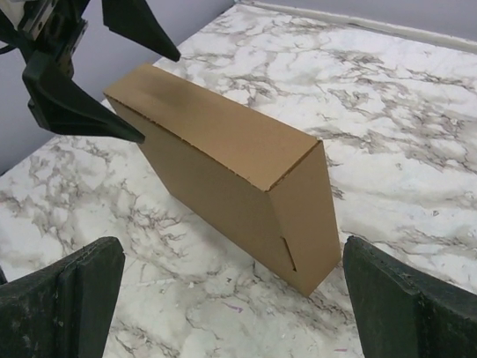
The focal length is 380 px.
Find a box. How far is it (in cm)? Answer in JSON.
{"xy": [238, 165], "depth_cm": 28.8}
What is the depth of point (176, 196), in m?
0.53
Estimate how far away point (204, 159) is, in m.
0.32
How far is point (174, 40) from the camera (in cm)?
88.2
